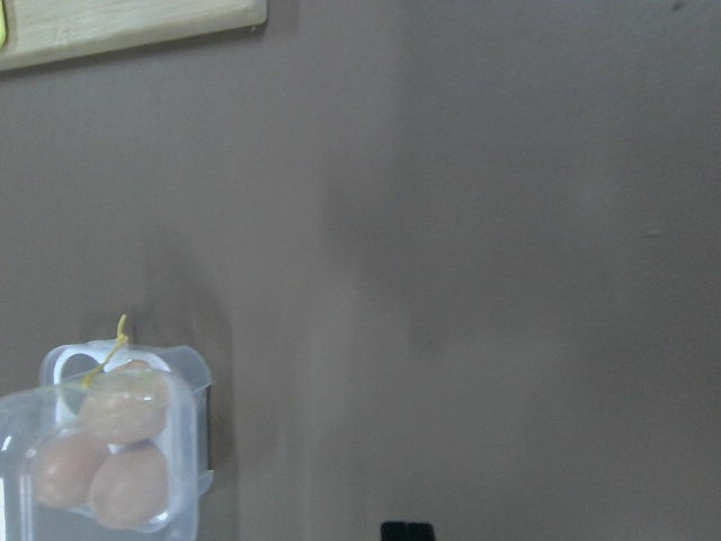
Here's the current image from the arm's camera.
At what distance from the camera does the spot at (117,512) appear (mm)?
283 mm
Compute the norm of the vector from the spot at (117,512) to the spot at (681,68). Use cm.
35.1 cm
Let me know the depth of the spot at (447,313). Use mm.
263 mm
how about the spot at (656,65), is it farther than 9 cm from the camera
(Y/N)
Y
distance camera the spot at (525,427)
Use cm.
25.1 cm
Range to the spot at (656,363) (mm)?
229 mm
